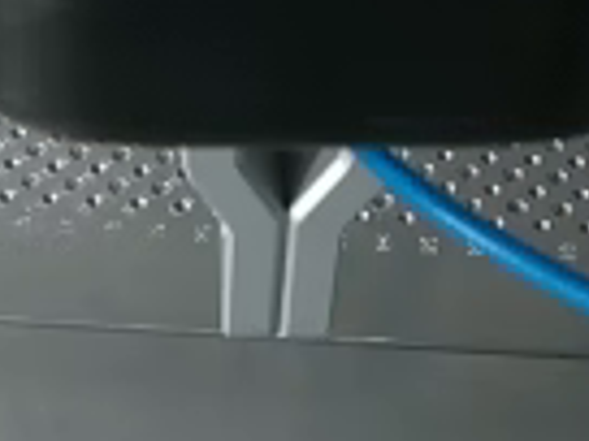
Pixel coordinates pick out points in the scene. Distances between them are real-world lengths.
[request] How far is the point at x=19, y=304 to the point at x=6, y=391? No need to be exact.
[reply] They're about 4 centimetres apart.
[request] Where along the depth axis is the point at x=6, y=391, counting from the camera? No need to be exact.
[reply] The camera is 52 centimetres from the point at x=6, y=391.
[request] Compute the norm of the vector from the point at x=400, y=231 to the point at x=374, y=361. No need to be exact.
[reply] Just about 7 centimetres.
[request] Please report the distance between the lens and the point at x=469, y=283. No need to be exact.
[reply] About 58 centimetres from the camera.
[request] If I'm looking through this camera, how far away is the point at x=331, y=399? No need to be exact.
[reply] Approximately 53 centimetres.
[request] please estimate depth for the point at x=400, y=231
No need to be exact.
[reply] About 59 centimetres from the camera.
